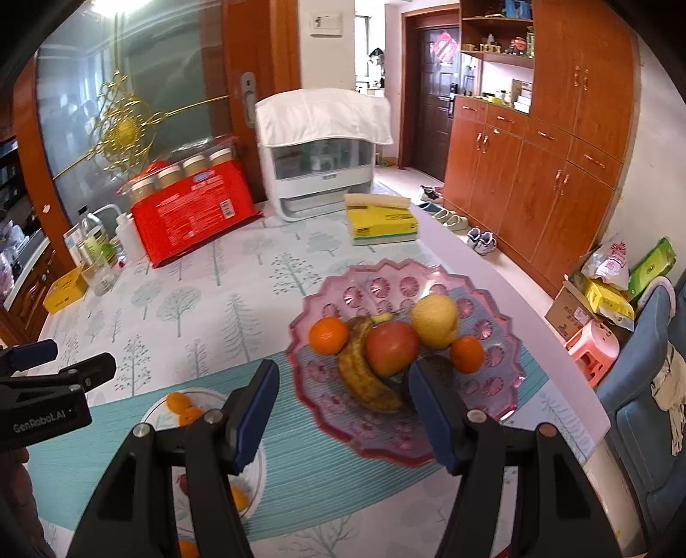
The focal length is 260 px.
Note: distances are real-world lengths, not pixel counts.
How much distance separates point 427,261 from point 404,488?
15.43 inches

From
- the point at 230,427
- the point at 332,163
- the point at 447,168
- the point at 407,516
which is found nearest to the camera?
the point at 230,427

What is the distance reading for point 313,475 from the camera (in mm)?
234

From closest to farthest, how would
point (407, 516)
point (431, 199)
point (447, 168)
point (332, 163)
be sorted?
point (407, 516)
point (332, 163)
point (447, 168)
point (431, 199)

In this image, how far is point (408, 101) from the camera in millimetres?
2436

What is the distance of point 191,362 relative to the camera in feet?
1.09

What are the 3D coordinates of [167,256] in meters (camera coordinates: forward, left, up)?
(0.486, 0.392, 0.086)

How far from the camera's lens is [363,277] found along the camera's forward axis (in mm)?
367

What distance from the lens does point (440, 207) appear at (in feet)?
6.83

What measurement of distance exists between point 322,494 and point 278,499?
0.161 feet

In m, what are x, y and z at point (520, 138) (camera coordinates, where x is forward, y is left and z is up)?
(1.191, -1.154, 1.026)

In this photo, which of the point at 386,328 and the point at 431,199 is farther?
the point at 431,199

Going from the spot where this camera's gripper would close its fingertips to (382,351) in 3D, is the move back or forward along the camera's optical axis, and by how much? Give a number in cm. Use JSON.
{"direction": "forward", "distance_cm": 15.6}

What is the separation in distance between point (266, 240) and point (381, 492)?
507 mm

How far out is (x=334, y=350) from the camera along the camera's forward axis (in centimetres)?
27.8

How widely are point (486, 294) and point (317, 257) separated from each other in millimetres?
309

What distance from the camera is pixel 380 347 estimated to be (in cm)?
28.8

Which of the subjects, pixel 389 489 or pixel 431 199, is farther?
pixel 431 199

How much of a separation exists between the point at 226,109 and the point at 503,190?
5.877 feet

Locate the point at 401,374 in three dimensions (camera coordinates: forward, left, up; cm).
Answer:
(29.4, -6.8, -9.2)

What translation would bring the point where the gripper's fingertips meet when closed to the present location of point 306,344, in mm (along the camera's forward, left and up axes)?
(160, 42, -19)

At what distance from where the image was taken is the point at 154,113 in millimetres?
417

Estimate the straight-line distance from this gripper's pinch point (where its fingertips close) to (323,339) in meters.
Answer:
0.15

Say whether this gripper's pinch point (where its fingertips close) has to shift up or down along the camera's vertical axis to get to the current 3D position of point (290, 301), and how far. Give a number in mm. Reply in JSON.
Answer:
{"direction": "up", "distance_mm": 27}

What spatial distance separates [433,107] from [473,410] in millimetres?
3250

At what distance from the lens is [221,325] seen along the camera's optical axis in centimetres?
38.4

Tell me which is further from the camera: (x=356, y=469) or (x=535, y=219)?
(x=535, y=219)
